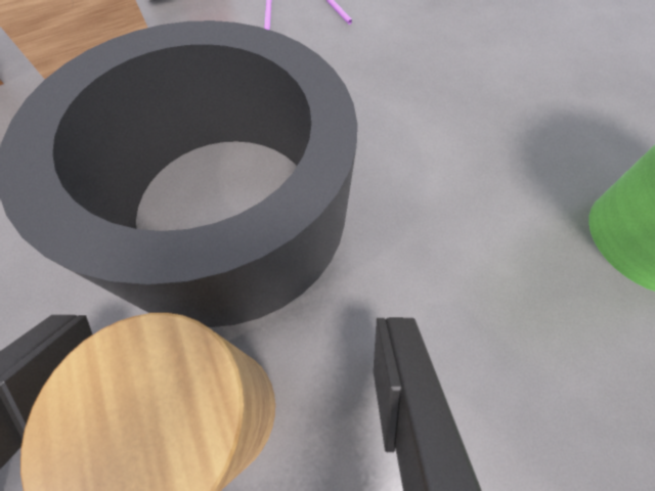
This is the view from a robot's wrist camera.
closer to camera (the block @ (66, 27) vs the cylinder @ (148, 411)): the cylinder
the spot at (481, 32) distance to camera: 20.5 centimetres
viewer distance to the spot at (288, 261): 9.2 centimetres
the spot at (32, 180) distance from viewpoint: 8.8 centimetres
the spot at (176, 38) or the spot at (72, 263) in front: the spot at (72, 263)
distance from camera to the spot at (20, 211): 8.4 centimetres
